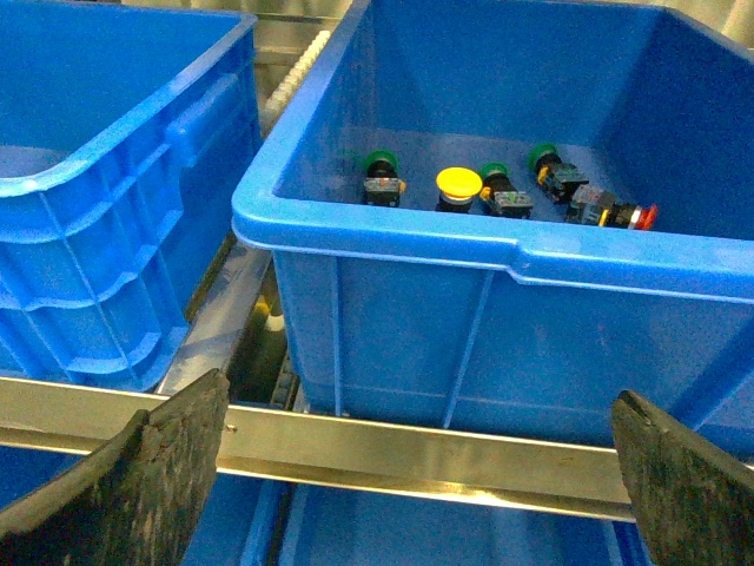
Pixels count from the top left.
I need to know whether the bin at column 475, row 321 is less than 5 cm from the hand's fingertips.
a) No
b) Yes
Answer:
a) No
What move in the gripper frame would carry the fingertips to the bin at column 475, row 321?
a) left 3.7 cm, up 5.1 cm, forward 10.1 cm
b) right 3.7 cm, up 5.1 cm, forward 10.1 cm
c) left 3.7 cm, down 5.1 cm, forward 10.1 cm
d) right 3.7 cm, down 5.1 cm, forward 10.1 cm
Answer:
d) right 3.7 cm, down 5.1 cm, forward 10.1 cm
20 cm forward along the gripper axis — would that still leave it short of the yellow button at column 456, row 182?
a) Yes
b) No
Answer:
a) Yes
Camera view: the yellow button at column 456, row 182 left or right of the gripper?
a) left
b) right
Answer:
b) right
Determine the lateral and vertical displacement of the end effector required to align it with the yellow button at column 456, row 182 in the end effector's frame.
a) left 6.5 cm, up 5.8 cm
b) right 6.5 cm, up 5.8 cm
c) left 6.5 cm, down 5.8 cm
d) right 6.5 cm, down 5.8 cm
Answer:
d) right 6.5 cm, down 5.8 cm
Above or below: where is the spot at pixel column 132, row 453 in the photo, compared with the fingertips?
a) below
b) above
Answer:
a) below
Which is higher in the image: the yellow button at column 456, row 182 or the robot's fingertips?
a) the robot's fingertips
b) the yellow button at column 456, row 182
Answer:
b) the yellow button at column 456, row 182
